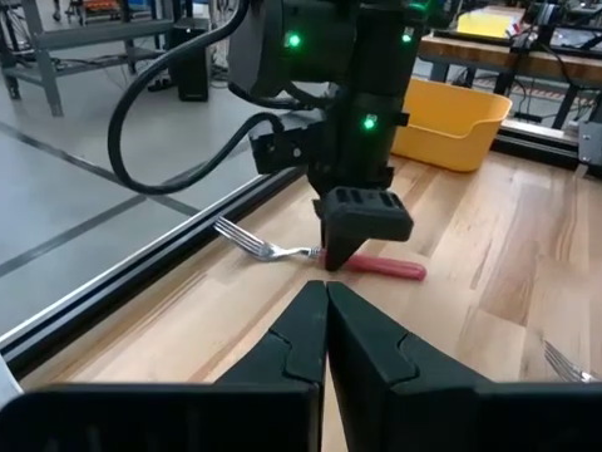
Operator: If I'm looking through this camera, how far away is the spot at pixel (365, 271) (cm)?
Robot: around 37.0 cm
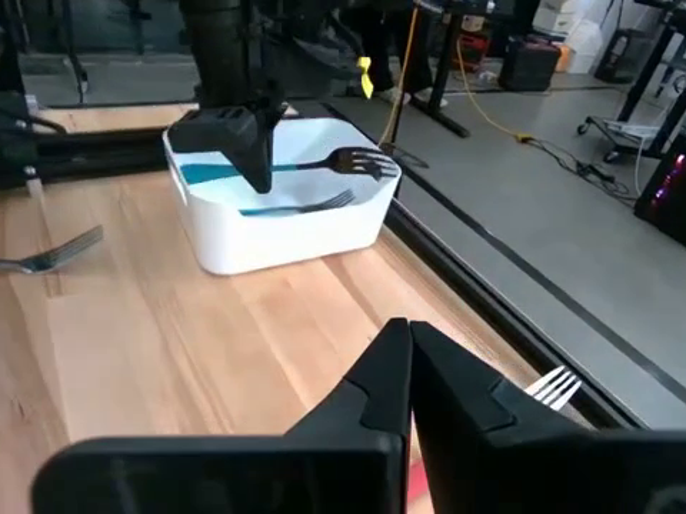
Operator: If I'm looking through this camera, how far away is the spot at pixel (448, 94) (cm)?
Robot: around 376.0 cm
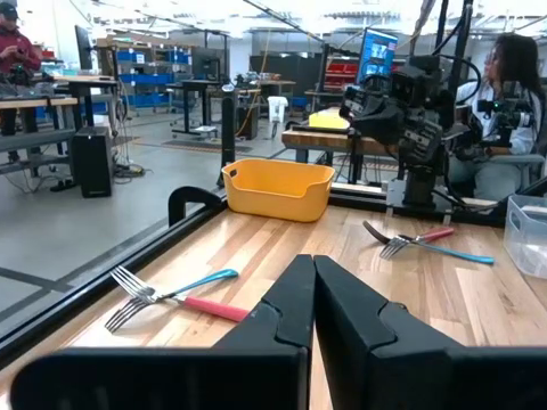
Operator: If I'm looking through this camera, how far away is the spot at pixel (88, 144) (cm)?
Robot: around 342.0 cm
